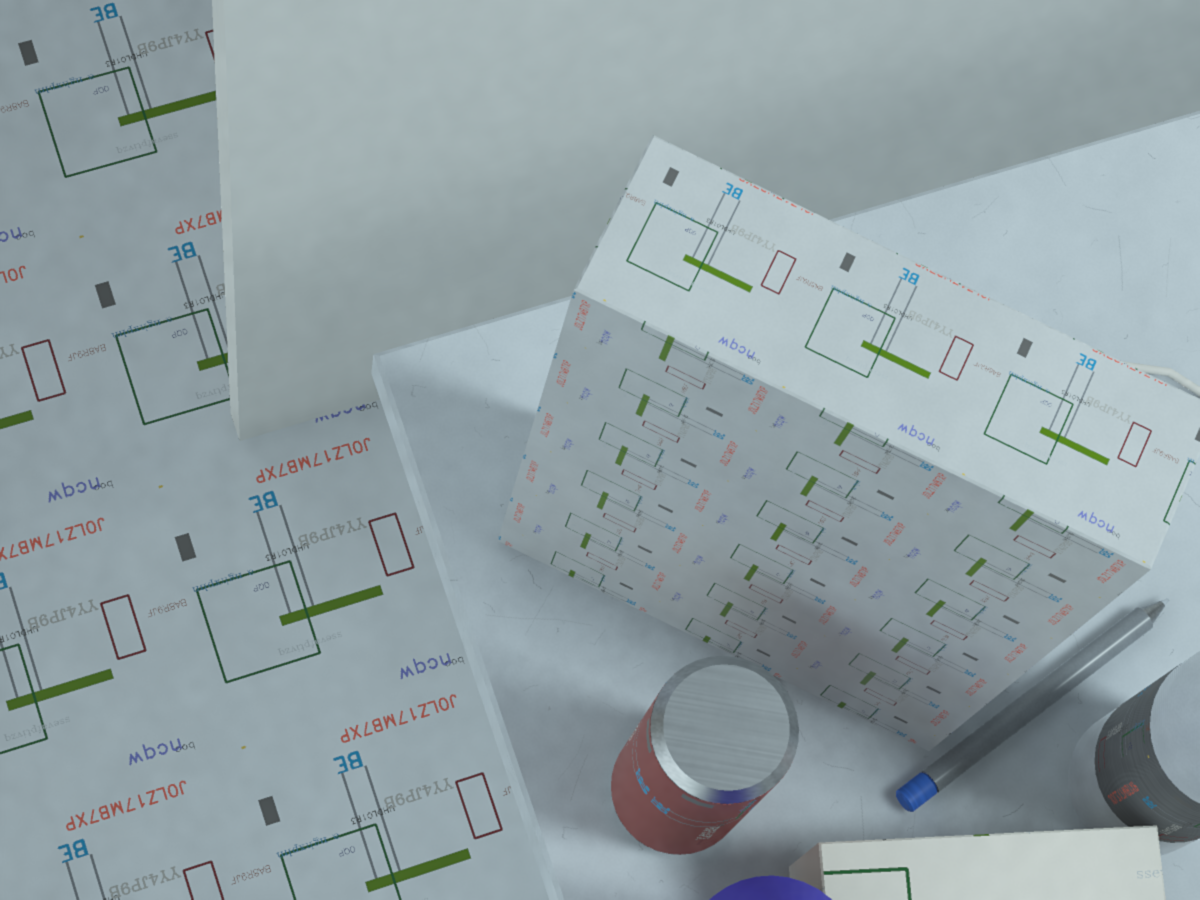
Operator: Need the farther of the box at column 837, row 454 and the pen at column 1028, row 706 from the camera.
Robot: The pen.
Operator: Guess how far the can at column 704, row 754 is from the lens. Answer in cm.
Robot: 102.9 cm.
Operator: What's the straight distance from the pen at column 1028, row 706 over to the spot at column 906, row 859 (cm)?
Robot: 11.0 cm.
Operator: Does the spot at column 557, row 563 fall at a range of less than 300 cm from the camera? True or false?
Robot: True.
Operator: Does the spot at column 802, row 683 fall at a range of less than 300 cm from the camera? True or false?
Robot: True.
